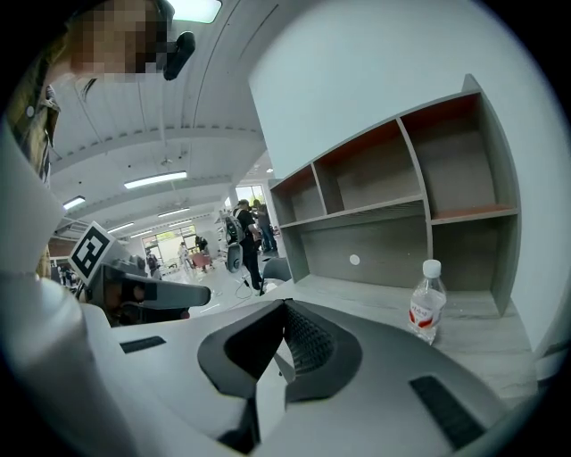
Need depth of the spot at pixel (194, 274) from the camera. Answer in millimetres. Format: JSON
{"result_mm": 3792}
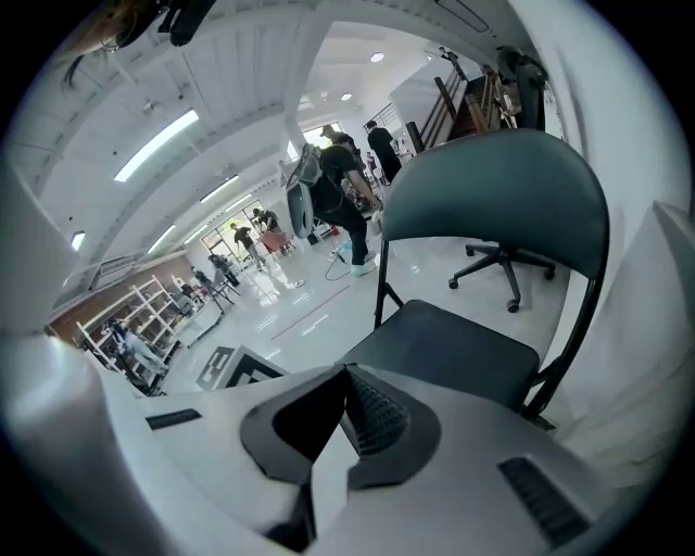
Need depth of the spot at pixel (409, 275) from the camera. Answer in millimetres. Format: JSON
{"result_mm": 1289}
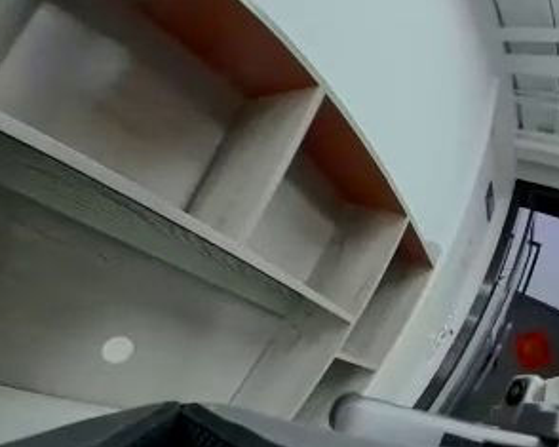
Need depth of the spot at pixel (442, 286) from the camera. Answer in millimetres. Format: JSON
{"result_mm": 1294}
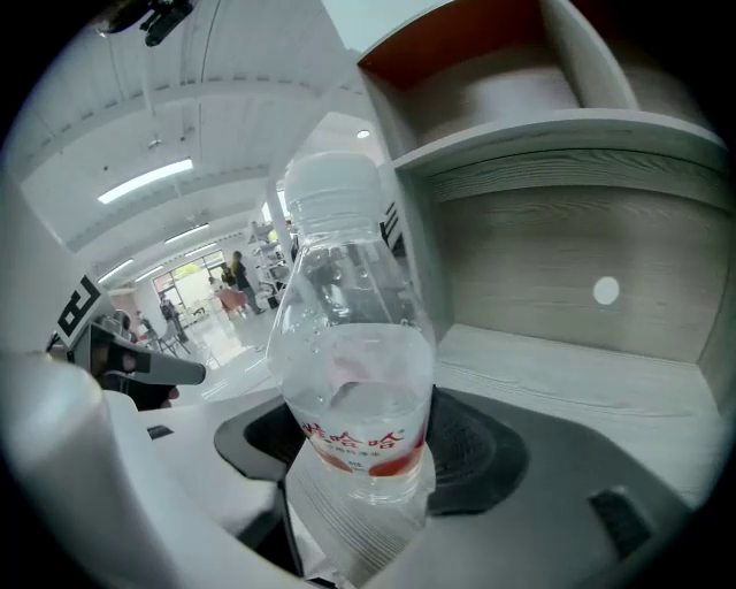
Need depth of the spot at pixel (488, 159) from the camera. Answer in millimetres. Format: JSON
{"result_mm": 199}
